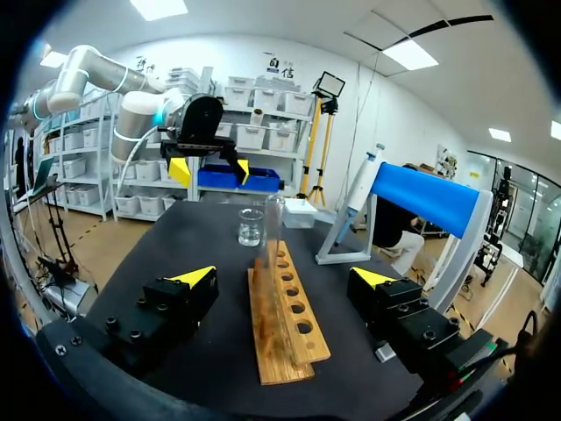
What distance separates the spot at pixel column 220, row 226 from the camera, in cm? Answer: 55.2
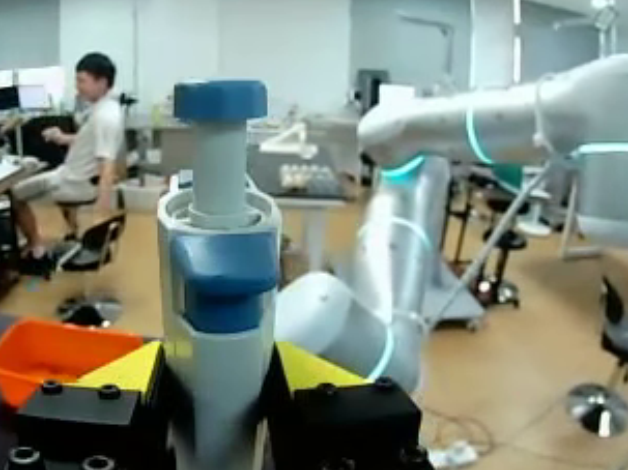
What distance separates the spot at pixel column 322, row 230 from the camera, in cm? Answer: 192.4
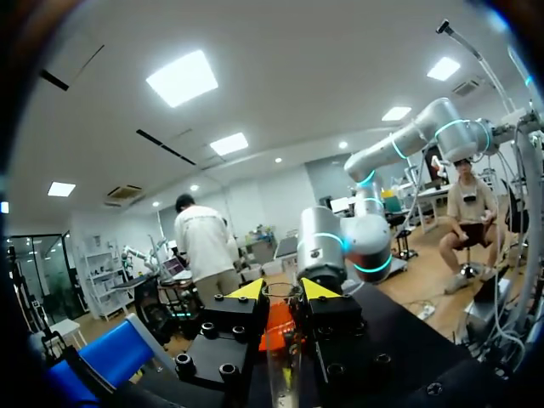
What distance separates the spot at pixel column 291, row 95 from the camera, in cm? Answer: 210.9
